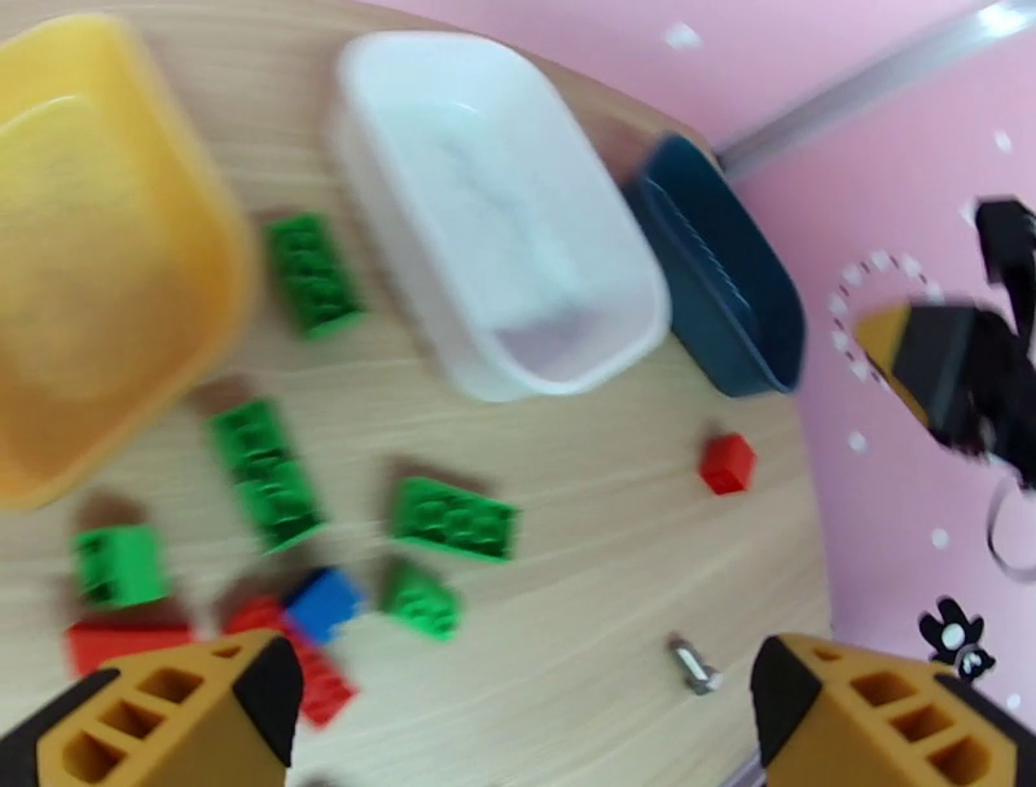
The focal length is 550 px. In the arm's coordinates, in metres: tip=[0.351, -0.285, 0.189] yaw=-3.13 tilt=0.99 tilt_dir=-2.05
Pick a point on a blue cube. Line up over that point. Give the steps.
Blue cube: at (325, 602)
Going straight down, the gripper lands at: (316, 619)
Gap right in the image ≈ 0.004 m
Gap up in the image ≈ 0.008 m
Image right, in the arm's axes = (cos(yaw), sin(yaw)) = (cos(-3.13), sin(-3.13)) = (-1.000, -0.012)
Image up, in the arm's axes = (-sin(yaw), cos(yaw)) = (0.012, -1.000)
Move = gap right * image right + gap up * image up = 0.004 * (-1.000, -0.012) + 0.008 * (0.012, -1.000) = (-0.004, -0.008) m
Target = tip + move = (0.351, -0.285) + (-0.004, -0.008) = (0.347, -0.293) m
Distance to move = sqrt((-0.004)^2 + (-0.008)^2) = 0.009 m
Lined up before moving (within 0.02 m)? 0.009 < 0.02, so yes
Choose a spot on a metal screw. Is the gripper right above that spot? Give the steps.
Metal screw: at (703, 678)
Going straight down, the gripper lands at: (316, 619)
Gap right in the image ≈ 0.282 m
Gap up in the image ≈ -0.056 m
Image right, in the arm's axes = (cos(yaw), sin(yaw)) = (cos(-3.13), sin(-3.13)) = (-1.000, -0.012)
Image up, in the arm's axes = (-sin(yaw), cos(yaw)) = (0.012, -1.000)
Move = gap right * image right + gap up * image up = 0.282 * (-1.000, -0.012) + (-0.056) * (0.012, -1.000) = (-0.283, 0.053) m
Target = tip + move = (0.351, -0.285) + (-0.283, 0.053) = (0.068, -0.232) m
Distance to move = sqrt((-0.283)^2 + 0.053^2) = 0.288 m
Lined up (within 0.02 m)? 0.288 >= 0.02, so no
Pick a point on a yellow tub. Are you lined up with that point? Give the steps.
Yellow tub: at (127, 247)
Going straight down, the gripper lands at: (316, 619)
Gap right in the image ≈ -0.122 m
Gap up in the image ≈ 0.159 m
Image right, in the arm's axes = (cos(yaw), sin(yaw)) = (cos(-3.13), sin(-3.13)) = (-1.000, -0.012)
Image up, in the arm's axes = (-sin(yaw), cos(yaw)) = (0.012, -1.000)
Move = gap right * image right + gap up * image up = -0.122 * (-1.000, -0.012) + 0.159 * (0.012, -1.000) = (0.124, -0.158) m
Target = tip + move = (0.351, -0.285) + (0.124, -0.158) = (0.475, -0.443) m
Distance to move = sqrt(0.124^2 + (-0.158)^2) = 0.201 m
Lined up (within 0.02 m)? 0.201 >= 0.02, so no
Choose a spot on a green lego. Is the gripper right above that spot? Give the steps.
Green lego: at (321, 297)
Going straight down, the gripper lands at: (316, 619)
Gap right in the image ≈ -0.011 m
Gap up in the image ≈ 0.153 m
Image right, in the arm's axes = (cos(yaw), sin(yaw)) = (cos(-3.13), sin(-3.13)) = (-1.000, -0.012)
Image up, in the arm's axes = (-sin(yaw), cos(yaw)) = (0.012, -1.000)
Move = gap right * image right + gap up * image up = -0.011 * (-1.000, -0.012) + 0.153 * (0.012, -1.000) = (0.013, -0.153) m
Target = tip + move = (0.351, -0.285) + (0.013, -0.153) = (0.364, -0.438) m
Distance to move = sqrt(0.013^2 + (-0.153)^2) = 0.154 m
Lined up (within 0.02 m)? 0.154 >= 0.02, so no
